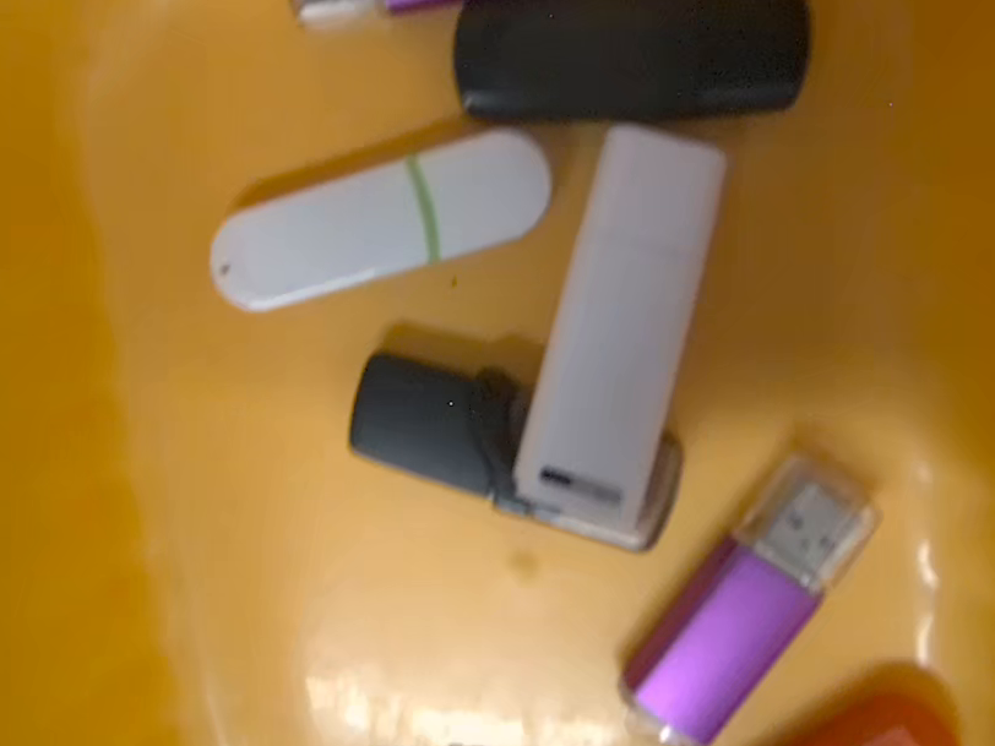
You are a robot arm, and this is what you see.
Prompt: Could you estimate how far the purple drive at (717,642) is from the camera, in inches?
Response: 5.4 inches

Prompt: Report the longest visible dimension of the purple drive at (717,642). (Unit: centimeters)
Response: 5.3 centimeters

